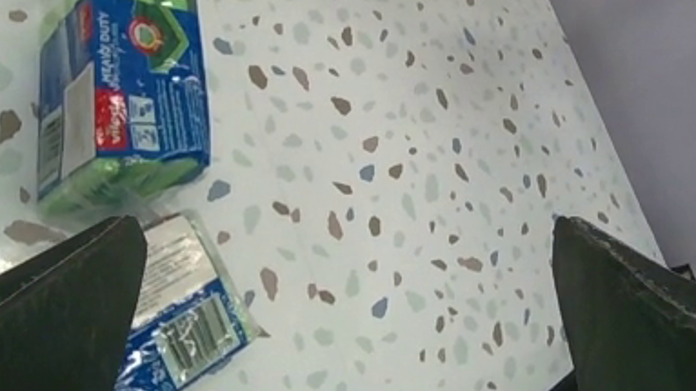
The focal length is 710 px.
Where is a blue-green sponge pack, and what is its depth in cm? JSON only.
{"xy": [124, 133], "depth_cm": 33.3}
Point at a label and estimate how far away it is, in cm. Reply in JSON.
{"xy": [188, 330], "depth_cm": 32.9}
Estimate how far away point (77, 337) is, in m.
0.115
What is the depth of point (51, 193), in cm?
35.4
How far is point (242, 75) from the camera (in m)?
0.497
